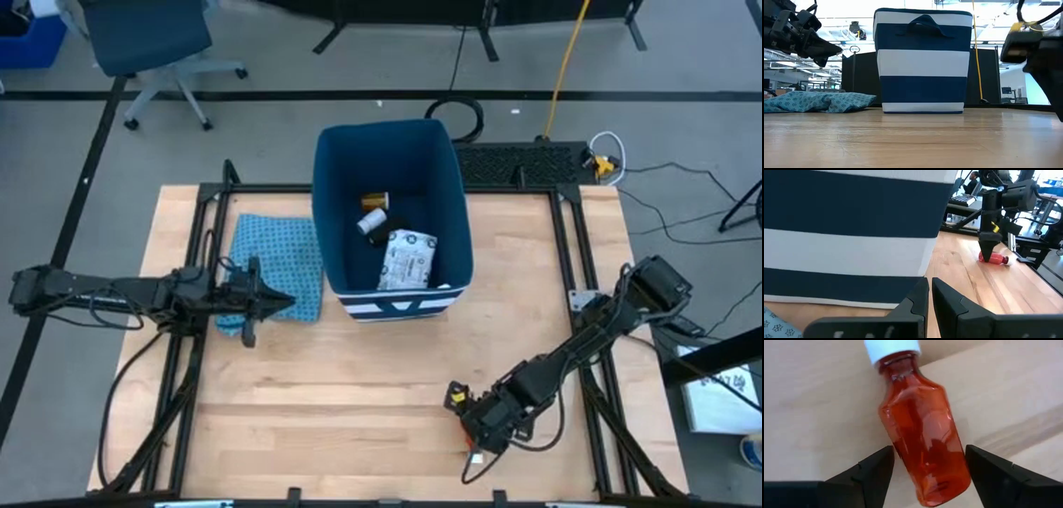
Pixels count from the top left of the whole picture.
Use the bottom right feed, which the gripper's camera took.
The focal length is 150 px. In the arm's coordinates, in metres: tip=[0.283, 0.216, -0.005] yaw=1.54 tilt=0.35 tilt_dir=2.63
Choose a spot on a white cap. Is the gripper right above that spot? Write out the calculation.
White cap: pixel (892, 348)
Spot straight below the gripper: (928, 450)
Offset right in the picture ≈ -0.025 m
Offset up in the picture ≈ 0.061 m
Picture right, in the arm's axes = (cos(yaw), sin(yaw)) = (cos(1.54), sin(1.54)) = (0.031, 1.000)
Picture up, in the arm's axes = (-sin(yaw), cos(yaw)) = (-1.000, 0.031)
Move = offset right · picture right + offset up · picture up = -0.025 · (0.031, 1.000) + 0.061 · (-1.000, 0.031) = (-0.062, -0.023) m
Goal = tip + move = (0.283, 0.216) + (-0.062, -0.023) = (0.221, 0.193) m
Distance to move = √((-0.062)² + (-0.023)²) = 0.066 m
Lined up (within 0.02 m)? 0.066 ≥ 0.02, so no
